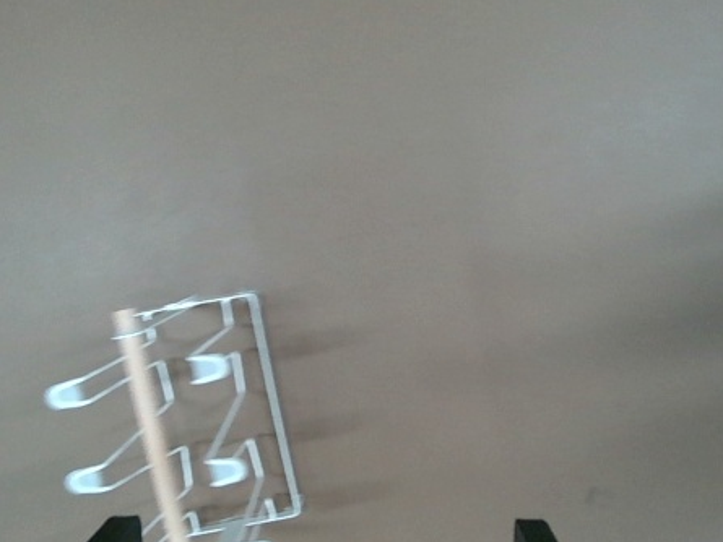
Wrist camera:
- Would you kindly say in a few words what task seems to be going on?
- Possibly approaching a wire rack
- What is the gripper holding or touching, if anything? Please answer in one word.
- Nothing
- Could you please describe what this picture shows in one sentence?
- A white wire rack with several looped prongs and a light wooden stick lying across it sits against a plain brownish-grey surface, with two dark gripper tips at the bottom edge.
- Estimate depth: the surface at <497, 447>. (in cm)
- Approximately 62.2 centimeters.
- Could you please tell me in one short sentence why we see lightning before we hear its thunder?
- Light travels much faster than sound.
